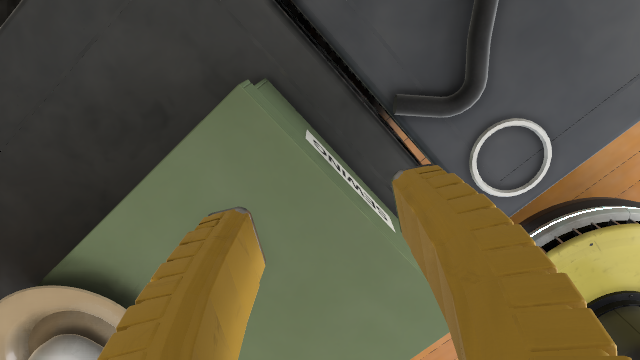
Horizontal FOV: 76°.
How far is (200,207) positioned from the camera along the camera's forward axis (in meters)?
0.247

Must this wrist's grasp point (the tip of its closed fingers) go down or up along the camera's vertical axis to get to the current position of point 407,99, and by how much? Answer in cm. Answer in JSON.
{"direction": "up", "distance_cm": 7.9}

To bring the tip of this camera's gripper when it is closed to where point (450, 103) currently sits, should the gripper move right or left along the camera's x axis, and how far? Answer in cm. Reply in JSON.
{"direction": "right", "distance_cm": 9.7}

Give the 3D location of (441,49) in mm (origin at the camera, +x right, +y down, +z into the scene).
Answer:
(94, -101, 318)

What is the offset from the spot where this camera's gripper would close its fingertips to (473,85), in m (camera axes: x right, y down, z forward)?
(0.112, -0.088, 0.139)

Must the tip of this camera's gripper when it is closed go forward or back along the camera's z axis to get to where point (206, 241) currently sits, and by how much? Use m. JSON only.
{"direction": "back", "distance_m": 0.027}

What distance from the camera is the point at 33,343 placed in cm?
27.3

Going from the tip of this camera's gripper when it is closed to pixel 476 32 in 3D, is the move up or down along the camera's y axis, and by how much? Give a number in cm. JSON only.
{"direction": "up", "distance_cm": 12.1}

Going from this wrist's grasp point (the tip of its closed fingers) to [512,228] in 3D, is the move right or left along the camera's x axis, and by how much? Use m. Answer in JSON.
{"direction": "right", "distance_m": 0.045}

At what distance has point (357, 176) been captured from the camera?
0.358m

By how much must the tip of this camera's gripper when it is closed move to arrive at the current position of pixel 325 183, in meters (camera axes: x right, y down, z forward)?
(0.001, -0.016, 0.074)

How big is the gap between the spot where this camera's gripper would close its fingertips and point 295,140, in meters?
0.083

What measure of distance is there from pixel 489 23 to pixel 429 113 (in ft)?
0.242

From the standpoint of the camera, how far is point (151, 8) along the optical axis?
0.318m

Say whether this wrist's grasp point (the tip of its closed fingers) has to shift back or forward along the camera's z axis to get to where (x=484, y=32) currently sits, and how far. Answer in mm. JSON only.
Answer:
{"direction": "forward", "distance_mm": 119}

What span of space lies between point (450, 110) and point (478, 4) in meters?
0.076

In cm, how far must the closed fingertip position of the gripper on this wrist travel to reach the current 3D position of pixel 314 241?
8.9

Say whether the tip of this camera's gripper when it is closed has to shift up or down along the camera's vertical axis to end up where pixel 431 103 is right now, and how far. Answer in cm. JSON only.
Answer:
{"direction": "up", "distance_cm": 7.6}

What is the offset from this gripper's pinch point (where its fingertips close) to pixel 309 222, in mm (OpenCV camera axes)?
(-9, 8, 83)
